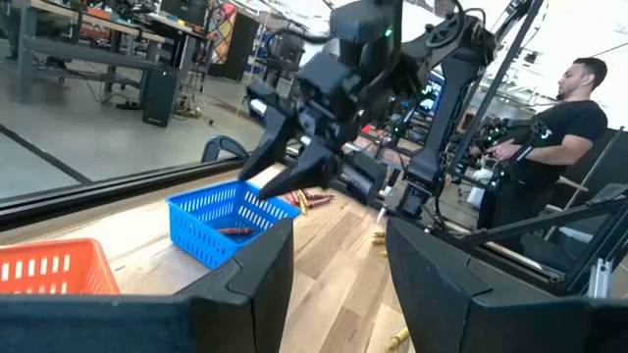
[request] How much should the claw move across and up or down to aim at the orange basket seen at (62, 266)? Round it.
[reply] 21 cm to the left and 9 cm down
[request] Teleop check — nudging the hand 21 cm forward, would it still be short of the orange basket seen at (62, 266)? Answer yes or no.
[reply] no
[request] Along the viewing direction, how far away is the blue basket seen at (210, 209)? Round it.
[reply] 43 cm
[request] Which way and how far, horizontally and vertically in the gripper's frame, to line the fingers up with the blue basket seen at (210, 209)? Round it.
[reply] 16 cm to the left and 13 cm down
